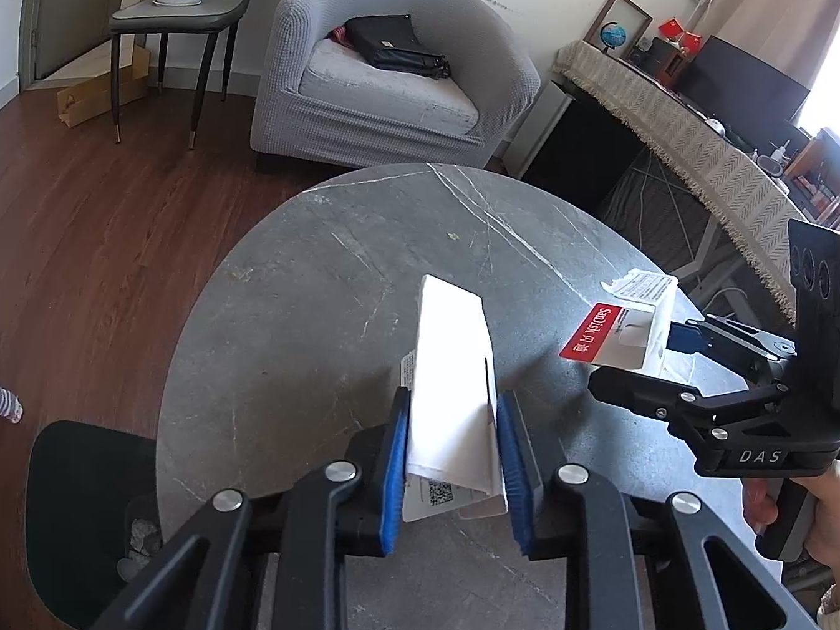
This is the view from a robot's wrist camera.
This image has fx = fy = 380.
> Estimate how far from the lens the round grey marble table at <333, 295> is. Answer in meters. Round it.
about 0.18 m
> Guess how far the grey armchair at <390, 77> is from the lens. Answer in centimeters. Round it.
about 88 cm
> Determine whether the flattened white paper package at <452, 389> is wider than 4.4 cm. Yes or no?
no
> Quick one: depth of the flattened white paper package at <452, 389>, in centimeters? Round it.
about 11 cm
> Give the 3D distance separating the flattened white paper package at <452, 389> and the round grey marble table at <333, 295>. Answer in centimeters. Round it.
about 10 cm
